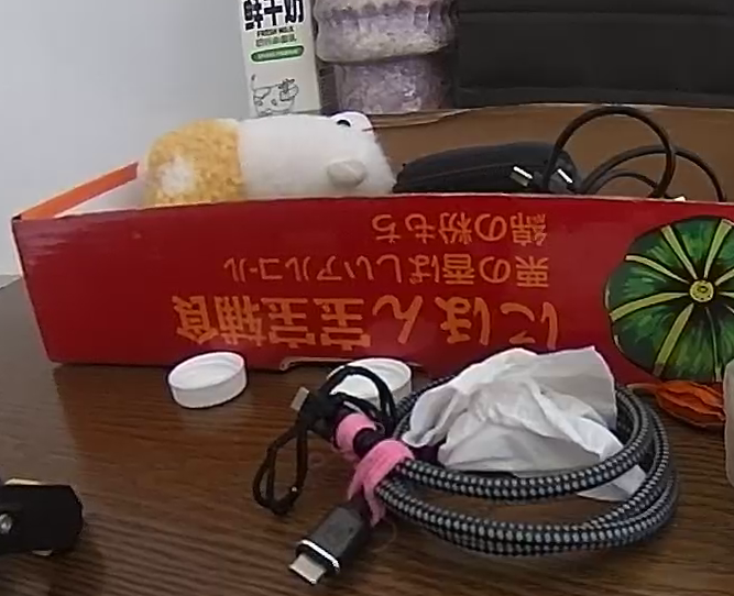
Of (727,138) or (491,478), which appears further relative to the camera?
(727,138)

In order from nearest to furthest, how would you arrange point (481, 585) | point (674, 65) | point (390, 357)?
point (481, 585) → point (390, 357) → point (674, 65)

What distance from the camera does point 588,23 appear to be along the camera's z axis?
608 mm

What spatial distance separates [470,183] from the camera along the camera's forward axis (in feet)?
0.976

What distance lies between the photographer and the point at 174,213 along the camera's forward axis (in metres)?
0.308

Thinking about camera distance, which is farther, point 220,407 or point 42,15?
point 42,15

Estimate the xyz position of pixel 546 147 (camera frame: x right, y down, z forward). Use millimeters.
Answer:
(65, -57, 297)

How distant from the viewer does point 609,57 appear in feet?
1.997

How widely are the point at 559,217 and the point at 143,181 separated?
0.723ft

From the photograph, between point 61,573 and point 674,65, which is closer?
point 61,573

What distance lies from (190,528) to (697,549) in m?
0.144

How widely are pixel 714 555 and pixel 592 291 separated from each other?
100 mm

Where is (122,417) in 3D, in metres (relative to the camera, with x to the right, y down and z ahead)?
(-0.097, 0.043, 0.311)

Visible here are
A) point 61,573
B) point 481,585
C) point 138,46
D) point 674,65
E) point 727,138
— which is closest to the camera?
point 481,585

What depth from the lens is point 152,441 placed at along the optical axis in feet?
0.950

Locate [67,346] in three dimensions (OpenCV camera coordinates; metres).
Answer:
(-0.140, 0.018, 0.364)

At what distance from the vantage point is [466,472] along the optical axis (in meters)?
0.207

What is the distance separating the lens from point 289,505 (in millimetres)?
233

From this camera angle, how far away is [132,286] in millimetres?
332

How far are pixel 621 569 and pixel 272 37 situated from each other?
0.665 meters

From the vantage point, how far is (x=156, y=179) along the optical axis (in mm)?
380

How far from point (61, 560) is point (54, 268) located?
0.512ft

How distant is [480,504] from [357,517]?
3.4 cm
